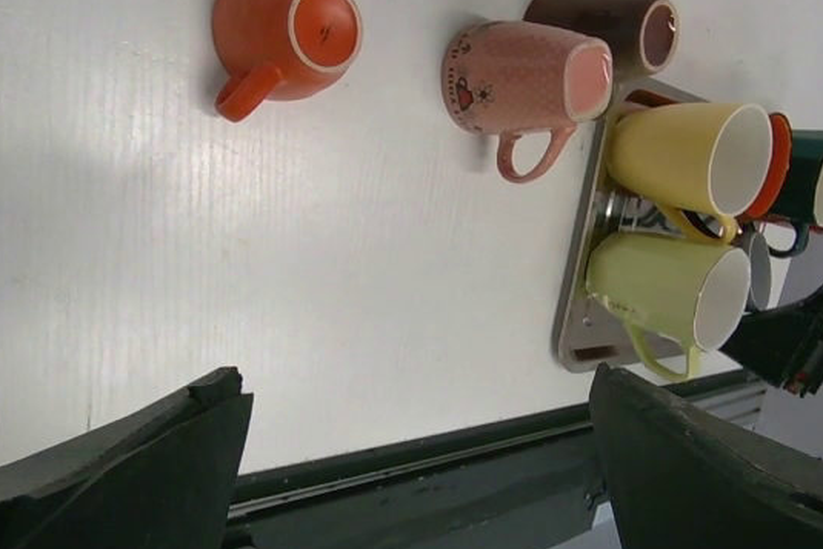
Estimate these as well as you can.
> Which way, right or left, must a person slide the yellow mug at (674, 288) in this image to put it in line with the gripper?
Left
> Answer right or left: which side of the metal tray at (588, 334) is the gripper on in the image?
Left
